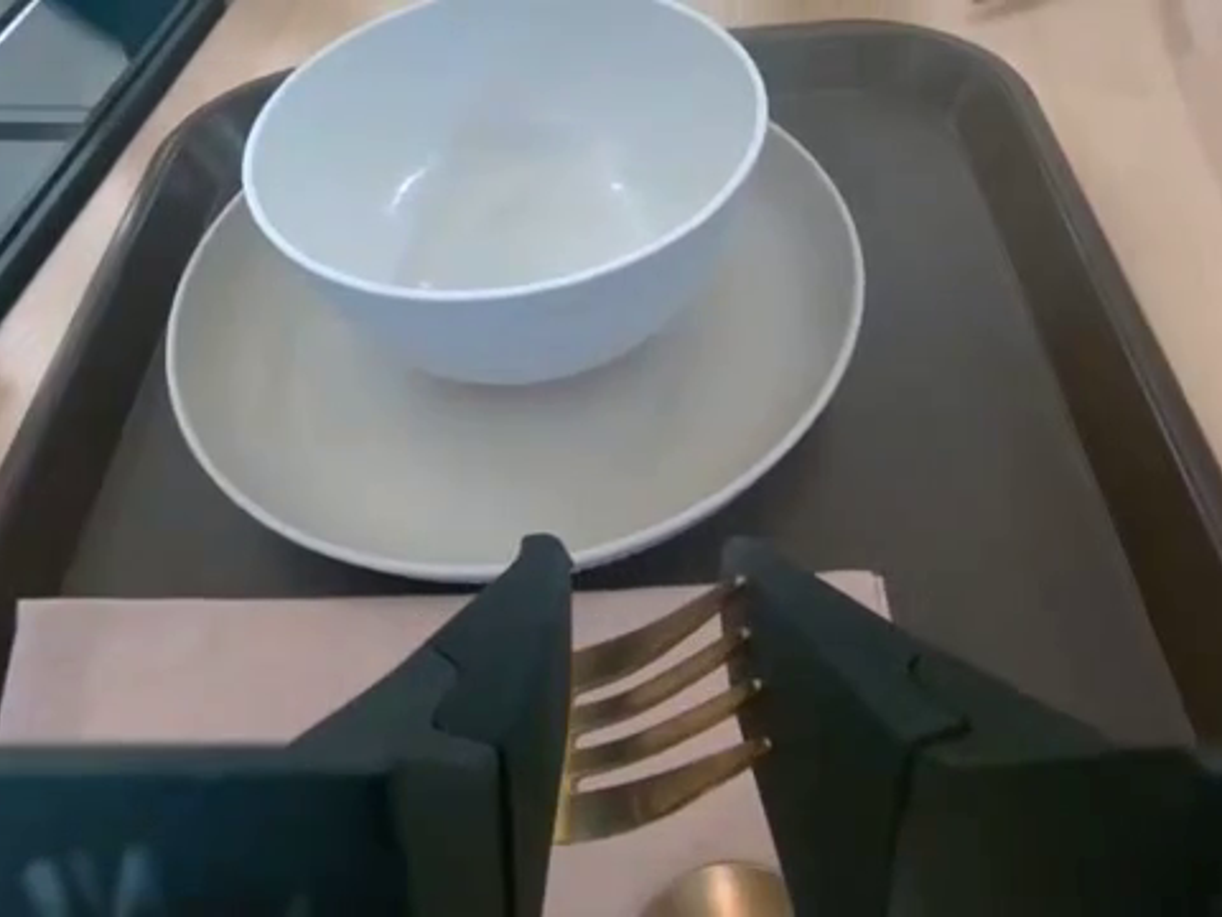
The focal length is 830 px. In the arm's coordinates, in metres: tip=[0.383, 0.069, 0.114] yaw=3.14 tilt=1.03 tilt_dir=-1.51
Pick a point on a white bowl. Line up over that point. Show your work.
White bowl: at (500, 161)
Spot straight below the gripper: (663, 818)
Gap right in the image ≈ -0.041 m
Gap up in the image ≈ 0.209 m
Image right, in the arm's axes = (cos(yaw), sin(yaw)) = (cos(3.14), sin(3.14)) = (-1.000, 0.002)
Image up, in the arm's axes = (-sin(yaw), cos(yaw)) = (-0.002, -1.000)
Move = gap right × image right + gap up × image up = -0.041 × (-1.000, 0.002) + 0.209 × (-0.002, -1.000) = (0.041, -0.209) m
Goal = tip + move = (0.383, 0.069) + (0.041, -0.209) = (0.424, -0.140) m
Length of the move = √(0.041² + (-0.209)²) = 0.213 m
Lined up already (within 0.02 m)? 0.213 ≥ 0.02, so no
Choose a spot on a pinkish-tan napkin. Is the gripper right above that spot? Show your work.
Pinkish-tan napkin: at (182, 671)
Spot straight below the gripper: (663, 818)
Gap right in the image ≈ -0.129 m
Gap up in the image ≈ 0.042 m
Image right, in the arm's axes = (cos(yaw), sin(yaw)) = (cos(3.14), sin(3.14)) = (-1.000, 0.002)
Image up, in the arm's axes = (-sin(yaw), cos(yaw)) = (-0.002, -1.000)
Move = gap right × image right + gap up × image up = -0.129 × (-1.000, 0.002) + 0.042 × (-0.002, -1.000) = (0.129, -0.042) m
Goal = tip + move = (0.383, 0.069) + (0.129, -0.042) = (0.512, 0.027) m
Length of the move = √(0.129² + (-0.042)²) = 0.136 m
Lined up (within 0.02 m)? 0.136 ≥ 0.02, so no
